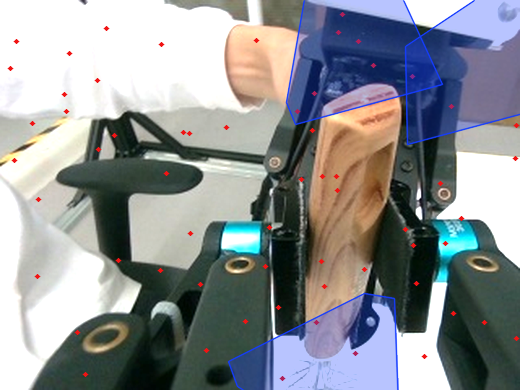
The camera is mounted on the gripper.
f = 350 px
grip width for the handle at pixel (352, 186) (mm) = 18
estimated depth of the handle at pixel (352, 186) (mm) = 82
